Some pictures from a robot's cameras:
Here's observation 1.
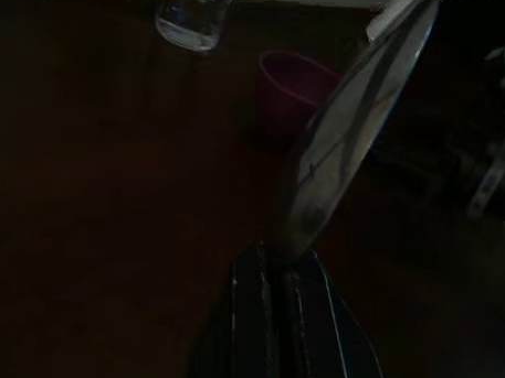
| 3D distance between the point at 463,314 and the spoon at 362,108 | 12.6 inches |
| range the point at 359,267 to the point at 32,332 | 8.8 inches |
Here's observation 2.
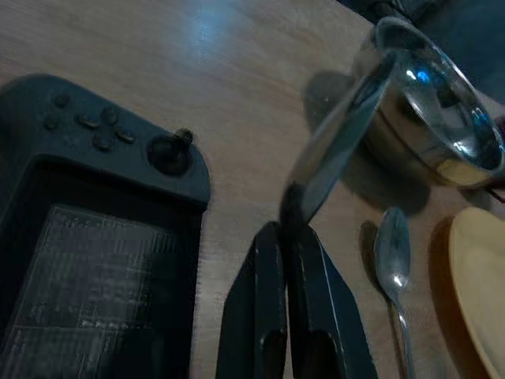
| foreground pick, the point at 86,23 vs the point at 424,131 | the point at 86,23 |
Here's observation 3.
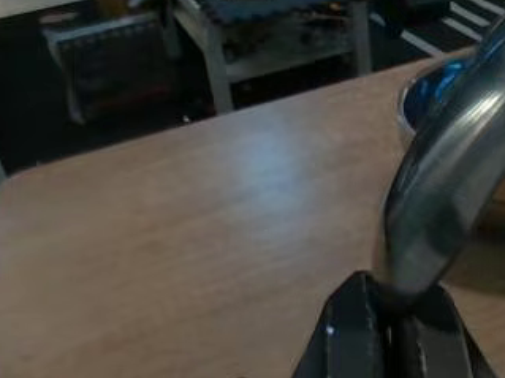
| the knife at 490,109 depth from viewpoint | 3.1 inches |
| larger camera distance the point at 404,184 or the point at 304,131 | the point at 304,131 |
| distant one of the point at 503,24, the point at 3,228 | the point at 3,228 |
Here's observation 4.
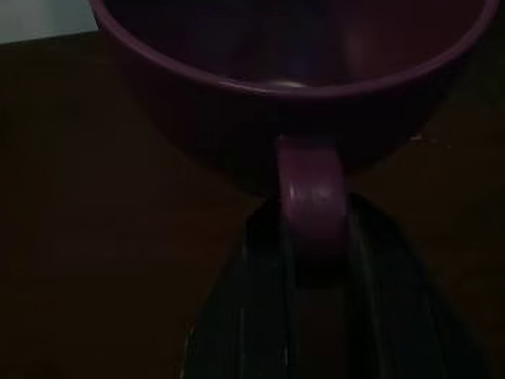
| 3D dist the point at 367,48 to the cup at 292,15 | 0.9 inches |
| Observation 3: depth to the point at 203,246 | 16.8 inches |
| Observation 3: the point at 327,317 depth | 3.3 inches |
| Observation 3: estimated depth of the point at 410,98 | 16.5 inches |
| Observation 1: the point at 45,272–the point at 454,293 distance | 11.7 inches |
